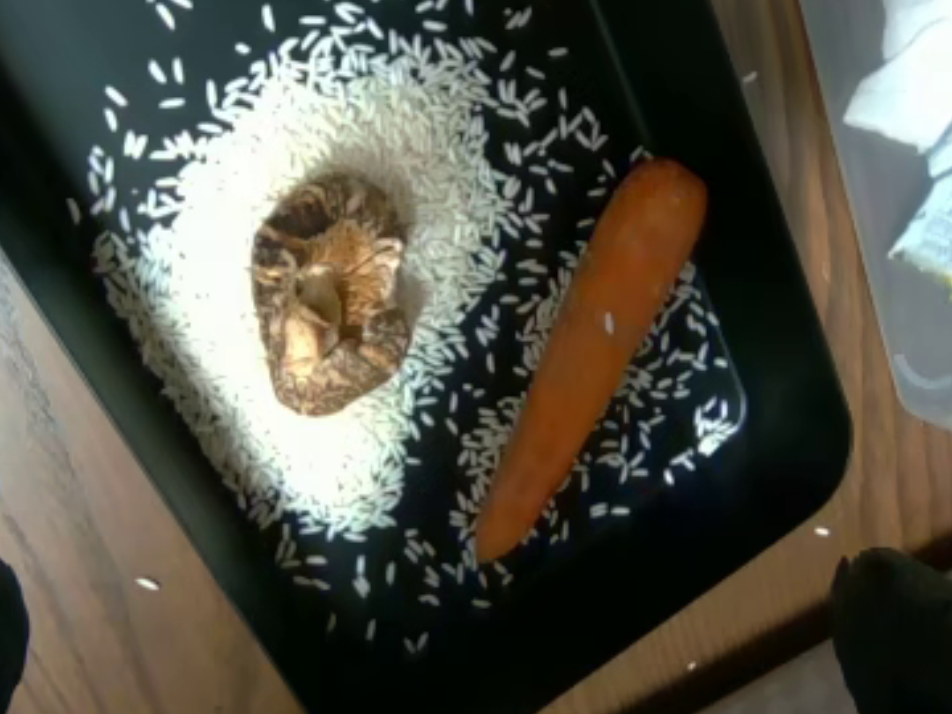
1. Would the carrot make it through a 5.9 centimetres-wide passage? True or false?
True.
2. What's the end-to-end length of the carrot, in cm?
13.5
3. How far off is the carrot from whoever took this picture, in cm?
25.2
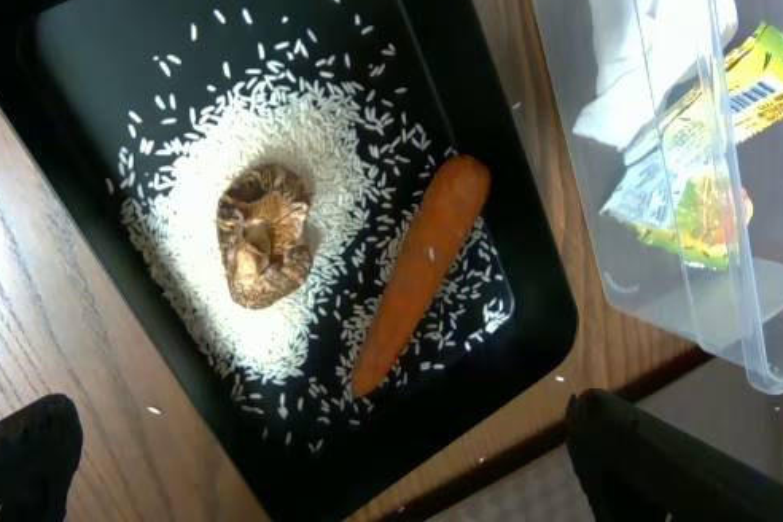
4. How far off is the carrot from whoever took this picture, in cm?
25.1
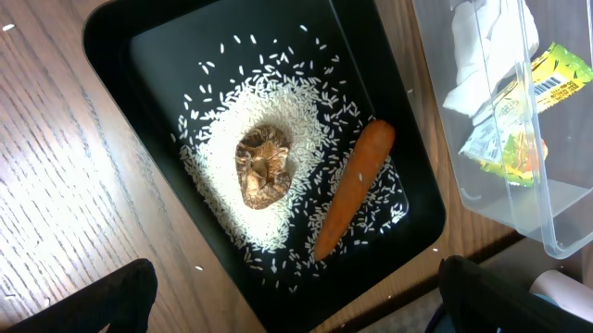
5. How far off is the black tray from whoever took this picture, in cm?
24.7
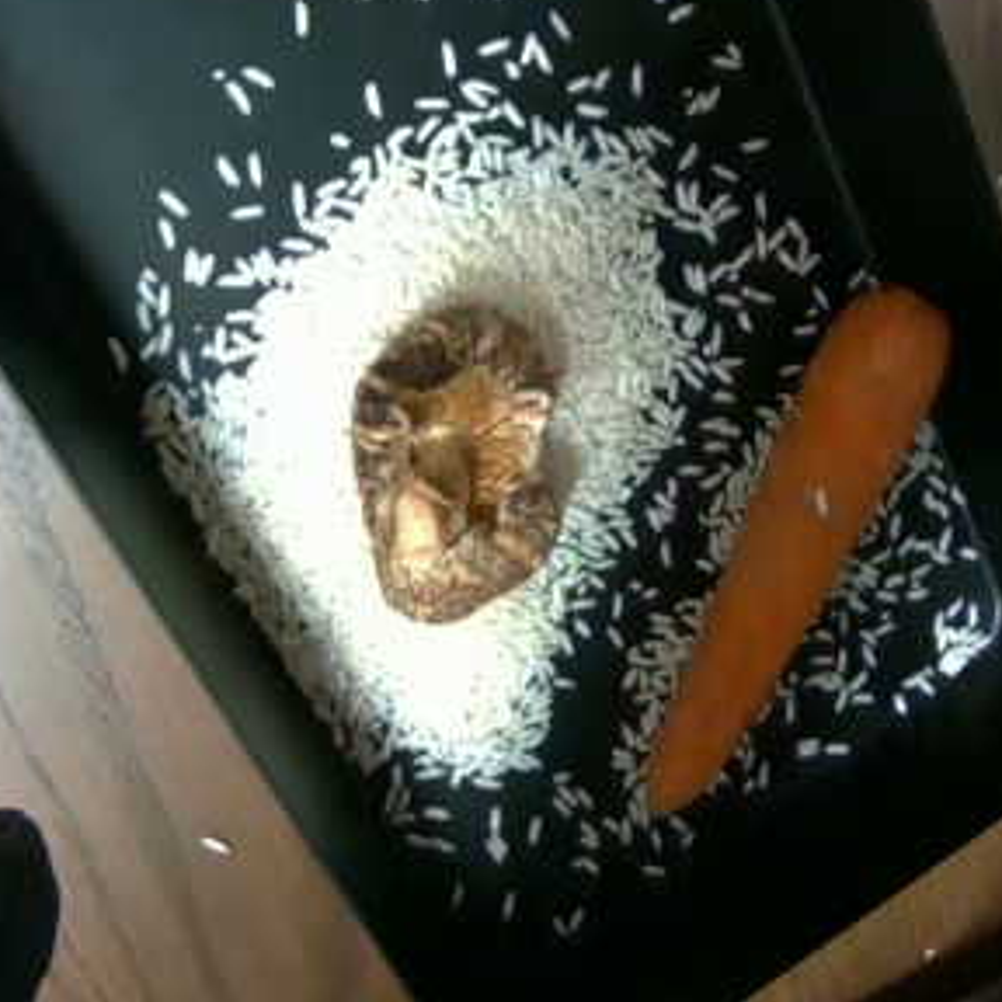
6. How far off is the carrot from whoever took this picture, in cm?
25.1
